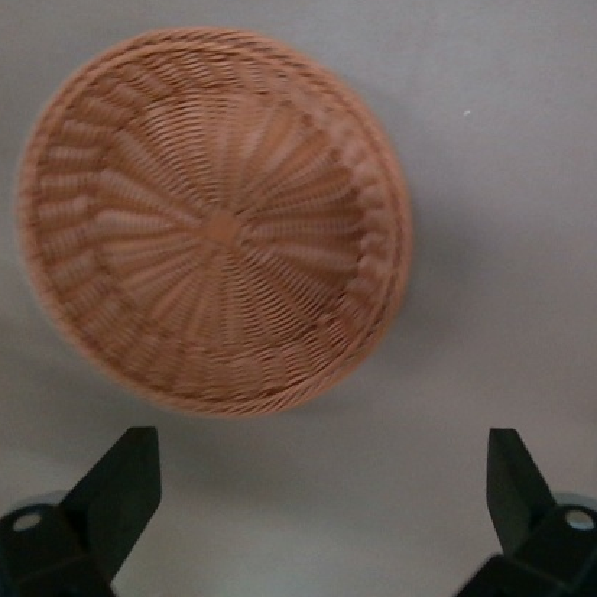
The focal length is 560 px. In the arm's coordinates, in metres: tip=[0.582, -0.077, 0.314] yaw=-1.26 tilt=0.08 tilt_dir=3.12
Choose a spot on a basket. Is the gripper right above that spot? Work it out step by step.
Basket: at (214, 221)
Going straight down, the gripper lands at: (360, 237)
Offset right in the image: about -0.117 m
Offset up in the image: about 0.014 m
Image right, in the arm's axes = (cos(yaw), sin(yaw)) = (cos(-1.26), sin(-1.26)) = (0.306, -0.952)
Image up, in the arm's axes = (-sin(yaw), cos(yaw)) = (0.952, 0.306)
Move = offset right * image right + offset up * image up = -0.117 * (0.306, -0.952) + 0.014 * (0.952, 0.306) = (-0.022, 0.116) m
New position = tip + move = (0.582, -0.077) + (-0.022, 0.116) = (0.560, 0.039) m
Distance to move = sqrt((-0.022)^2 + 0.116^2) = 0.118 m
Lined up (within 0.02 m)? 0.118 >= 0.02, so no
